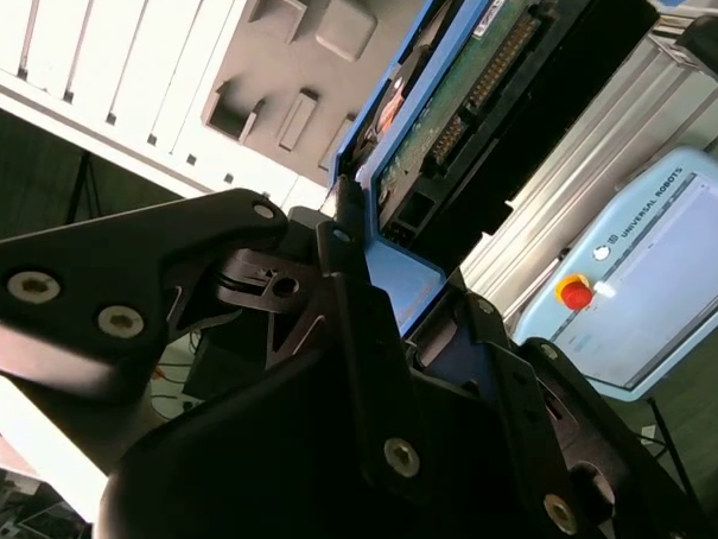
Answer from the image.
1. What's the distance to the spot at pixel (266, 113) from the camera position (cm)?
42.6 cm
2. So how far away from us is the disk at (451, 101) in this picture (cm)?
12.5 cm
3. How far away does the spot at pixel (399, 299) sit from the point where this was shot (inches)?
5.4 in
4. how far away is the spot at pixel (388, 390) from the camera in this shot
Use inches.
3.0 in
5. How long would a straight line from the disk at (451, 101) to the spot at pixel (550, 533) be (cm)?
10.1 cm
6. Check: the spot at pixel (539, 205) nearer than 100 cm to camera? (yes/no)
Yes
